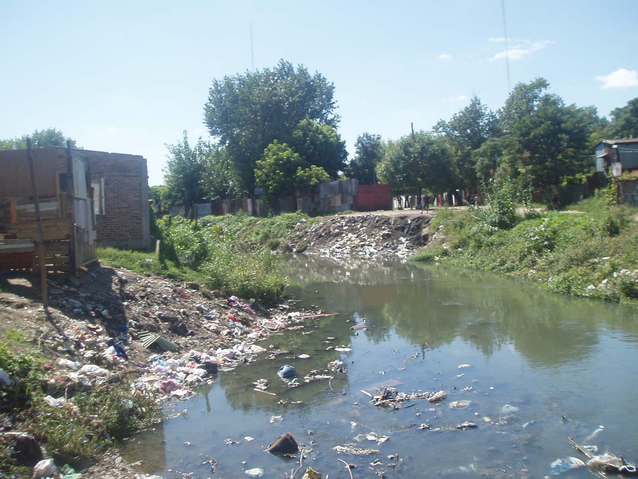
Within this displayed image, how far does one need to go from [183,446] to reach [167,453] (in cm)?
21

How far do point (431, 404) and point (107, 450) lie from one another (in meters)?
3.89

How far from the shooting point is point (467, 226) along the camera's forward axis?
2430 centimetres

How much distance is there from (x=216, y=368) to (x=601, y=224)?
41.5ft

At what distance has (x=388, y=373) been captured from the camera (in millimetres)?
8266

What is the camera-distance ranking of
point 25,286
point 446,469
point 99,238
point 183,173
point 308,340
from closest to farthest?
1. point 446,469
2. point 25,286
3. point 308,340
4. point 99,238
5. point 183,173

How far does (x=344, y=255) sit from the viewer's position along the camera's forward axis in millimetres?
28594

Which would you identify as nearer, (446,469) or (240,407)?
(446,469)

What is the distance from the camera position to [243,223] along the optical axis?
39.5 m

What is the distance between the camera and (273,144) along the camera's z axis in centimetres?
3947

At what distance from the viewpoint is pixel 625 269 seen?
13.1 meters

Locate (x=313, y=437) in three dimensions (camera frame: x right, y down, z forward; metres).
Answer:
(-0.06, 2.24, 6.08)

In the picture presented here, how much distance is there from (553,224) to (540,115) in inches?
468

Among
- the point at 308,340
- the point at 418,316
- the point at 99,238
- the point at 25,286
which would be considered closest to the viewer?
the point at 25,286

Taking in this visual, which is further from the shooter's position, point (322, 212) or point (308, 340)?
point (322, 212)

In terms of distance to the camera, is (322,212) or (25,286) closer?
(25,286)

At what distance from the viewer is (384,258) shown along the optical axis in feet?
85.9

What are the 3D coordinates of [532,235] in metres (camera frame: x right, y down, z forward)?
(7.34, -0.13, 18.45)

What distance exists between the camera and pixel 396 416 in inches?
258

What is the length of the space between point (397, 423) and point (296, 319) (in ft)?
20.9

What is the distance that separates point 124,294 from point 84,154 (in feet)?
21.8

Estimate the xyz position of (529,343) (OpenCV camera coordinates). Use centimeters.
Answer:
(378, 188, 966)

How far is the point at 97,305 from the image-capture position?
916cm
